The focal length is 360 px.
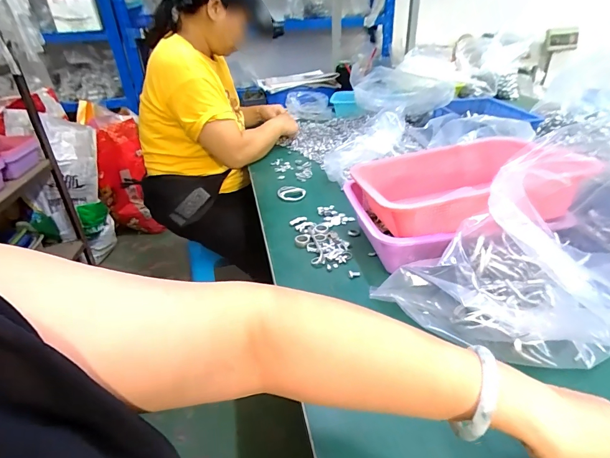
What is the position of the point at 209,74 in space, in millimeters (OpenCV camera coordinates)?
(-226, -365, 853)

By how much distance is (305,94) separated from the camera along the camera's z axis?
4.694ft

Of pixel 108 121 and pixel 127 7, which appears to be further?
pixel 127 7

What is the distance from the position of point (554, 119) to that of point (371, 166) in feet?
2.53

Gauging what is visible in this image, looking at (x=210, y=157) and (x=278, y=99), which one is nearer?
(x=210, y=157)

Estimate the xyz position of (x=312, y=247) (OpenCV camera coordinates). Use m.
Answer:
(0.012, 0.032, 0.602)

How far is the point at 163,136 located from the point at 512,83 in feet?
4.57

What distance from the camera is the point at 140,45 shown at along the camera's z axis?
2201mm

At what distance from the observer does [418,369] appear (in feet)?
0.83

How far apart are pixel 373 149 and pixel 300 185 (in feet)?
0.60

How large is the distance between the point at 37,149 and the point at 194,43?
0.88 meters

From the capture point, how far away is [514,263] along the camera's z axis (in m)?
0.44

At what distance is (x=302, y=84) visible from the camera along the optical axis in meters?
1.44

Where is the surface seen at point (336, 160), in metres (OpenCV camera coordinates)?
(0.068, -0.149, 0.778)

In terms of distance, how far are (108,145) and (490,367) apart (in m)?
1.96

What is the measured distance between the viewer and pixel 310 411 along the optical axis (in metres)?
0.35

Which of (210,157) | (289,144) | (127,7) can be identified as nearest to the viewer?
(210,157)

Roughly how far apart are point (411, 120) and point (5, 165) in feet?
4.36

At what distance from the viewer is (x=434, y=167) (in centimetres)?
65.5

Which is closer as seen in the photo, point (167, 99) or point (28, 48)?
point (167, 99)

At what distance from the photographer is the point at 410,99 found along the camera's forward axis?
1109 mm

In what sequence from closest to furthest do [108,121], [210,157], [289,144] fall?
[210,157]
[289,144]
[108,121]

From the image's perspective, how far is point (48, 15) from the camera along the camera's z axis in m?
2.14
